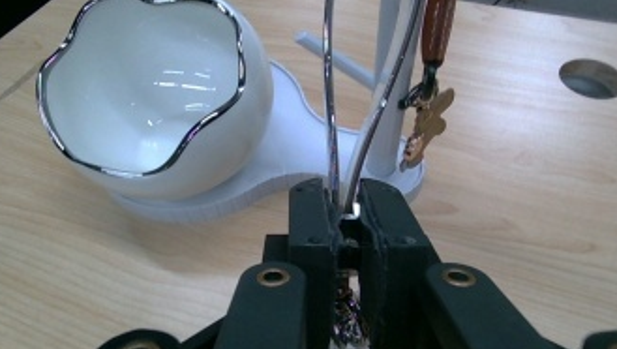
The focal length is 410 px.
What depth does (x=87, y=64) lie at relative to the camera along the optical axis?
261 mm

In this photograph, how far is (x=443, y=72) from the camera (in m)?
0.348

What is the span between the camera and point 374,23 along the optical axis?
39.3 cm

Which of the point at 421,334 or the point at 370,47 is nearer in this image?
the point at 421,334

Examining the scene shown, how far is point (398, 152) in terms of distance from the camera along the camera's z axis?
10.29 inches

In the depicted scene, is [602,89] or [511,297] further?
[602,89]

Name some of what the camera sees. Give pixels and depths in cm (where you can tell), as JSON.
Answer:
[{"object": "post", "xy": [394, 51]}, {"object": "small metal charm", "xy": [428, 122], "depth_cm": 23.5}, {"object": "short peg", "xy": [338, 62]}, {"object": "thin silver chain", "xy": [331, 107]}]

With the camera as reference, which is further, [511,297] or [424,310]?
[511,297]

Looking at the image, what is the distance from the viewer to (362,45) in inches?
14.70

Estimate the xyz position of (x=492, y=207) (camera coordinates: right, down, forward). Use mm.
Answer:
(120, 22, 266)

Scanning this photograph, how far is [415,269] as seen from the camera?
78 mm

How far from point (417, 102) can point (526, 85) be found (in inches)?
6.63

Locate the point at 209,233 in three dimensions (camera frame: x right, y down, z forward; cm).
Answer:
(-6.5, 3.9, 26.6)

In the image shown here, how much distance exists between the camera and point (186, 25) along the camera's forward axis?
258 millimetres

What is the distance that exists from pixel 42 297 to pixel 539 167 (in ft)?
1.102

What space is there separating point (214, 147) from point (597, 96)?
0.304m

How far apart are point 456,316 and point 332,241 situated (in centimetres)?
2.8

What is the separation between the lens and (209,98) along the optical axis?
11.02 inches
